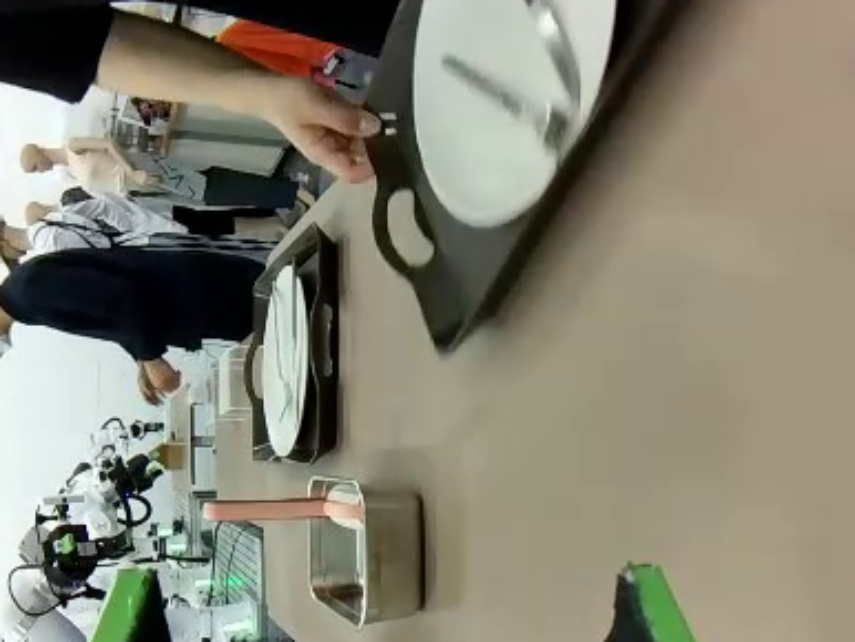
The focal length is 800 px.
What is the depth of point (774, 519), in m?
0.318
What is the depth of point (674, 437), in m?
0.384
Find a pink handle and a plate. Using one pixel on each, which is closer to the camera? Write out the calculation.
Pink handle: at (293, 505), depth ≈ 71.0 cm
Plate: at (286, 417), depth ≈ 107.9 cm
Comparison: 71.0 < 107.9
Closer: pink handle
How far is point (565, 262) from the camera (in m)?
0.482
